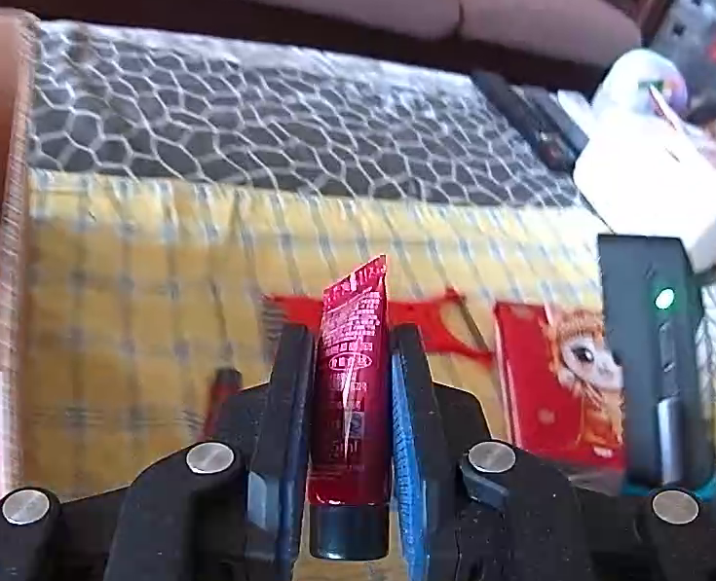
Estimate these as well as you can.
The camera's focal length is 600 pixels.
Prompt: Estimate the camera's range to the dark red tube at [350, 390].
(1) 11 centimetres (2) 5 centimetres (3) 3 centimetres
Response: 1

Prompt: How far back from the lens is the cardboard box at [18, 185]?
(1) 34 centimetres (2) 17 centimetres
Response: 2

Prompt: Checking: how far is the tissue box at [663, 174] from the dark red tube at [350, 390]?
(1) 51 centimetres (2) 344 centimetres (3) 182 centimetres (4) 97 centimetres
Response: 1

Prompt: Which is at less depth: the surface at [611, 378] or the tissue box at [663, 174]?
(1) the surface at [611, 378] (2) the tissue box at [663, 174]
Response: 1

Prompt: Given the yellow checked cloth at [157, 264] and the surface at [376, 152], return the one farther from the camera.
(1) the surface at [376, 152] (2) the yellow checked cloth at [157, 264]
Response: 1

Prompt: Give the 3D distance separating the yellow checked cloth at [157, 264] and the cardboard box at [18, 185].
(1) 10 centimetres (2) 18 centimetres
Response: 2

